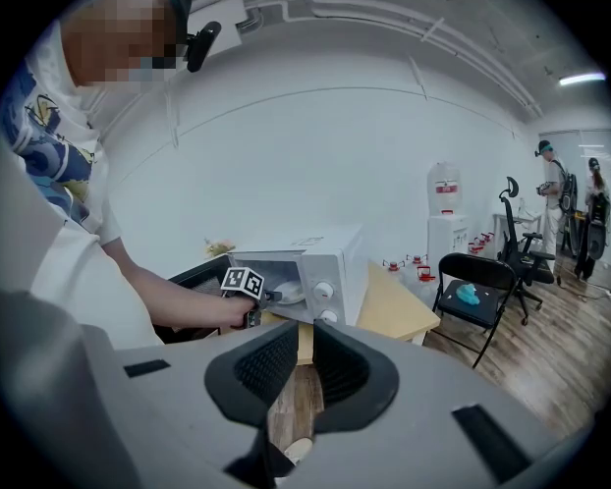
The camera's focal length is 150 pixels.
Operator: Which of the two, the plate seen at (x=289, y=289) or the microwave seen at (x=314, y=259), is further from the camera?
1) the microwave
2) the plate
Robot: 2
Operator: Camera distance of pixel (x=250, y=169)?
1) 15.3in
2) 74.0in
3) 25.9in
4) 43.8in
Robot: 4
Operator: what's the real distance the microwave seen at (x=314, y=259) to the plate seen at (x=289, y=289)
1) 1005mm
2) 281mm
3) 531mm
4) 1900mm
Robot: 2
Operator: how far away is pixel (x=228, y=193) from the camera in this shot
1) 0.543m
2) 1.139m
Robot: 2
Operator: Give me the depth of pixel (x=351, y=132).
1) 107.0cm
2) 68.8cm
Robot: 1
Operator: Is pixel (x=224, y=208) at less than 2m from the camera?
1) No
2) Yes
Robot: 2
